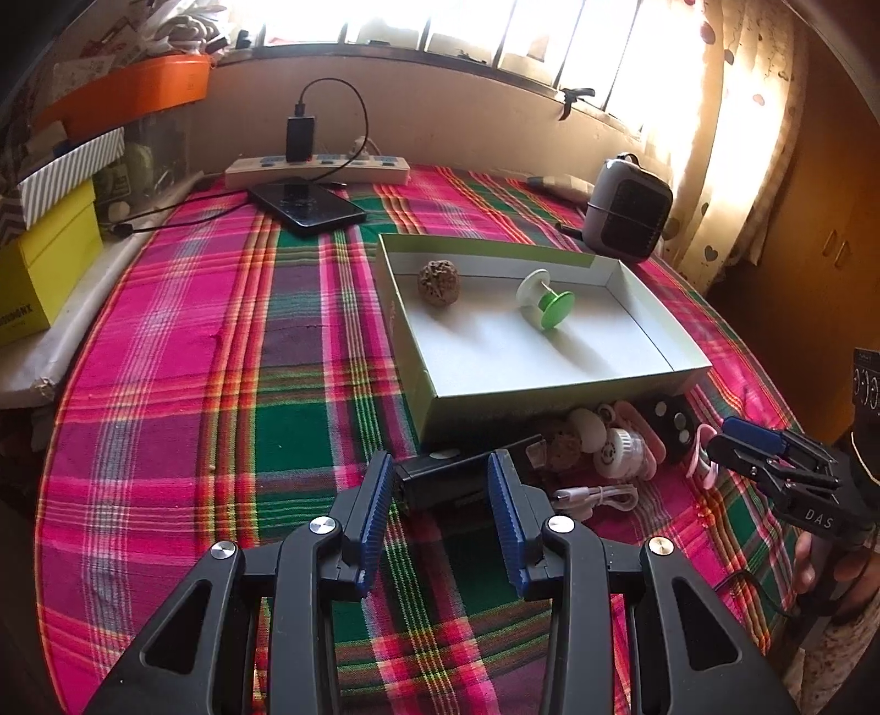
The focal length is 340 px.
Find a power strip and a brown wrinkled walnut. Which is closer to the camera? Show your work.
Power strip: pixel (374, 170), depth ≈ 38.2 cm
Brown wrinkled walnut: pixel (438, 279), depth ≈ 21.6 cm
Depths: 21.6 < 38.2
Answer: brown wrinkled walnut
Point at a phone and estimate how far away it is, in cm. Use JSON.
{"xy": [307, 209], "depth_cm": 28.7}
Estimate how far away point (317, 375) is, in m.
0.173
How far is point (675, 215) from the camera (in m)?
0.468
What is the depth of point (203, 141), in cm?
35.7
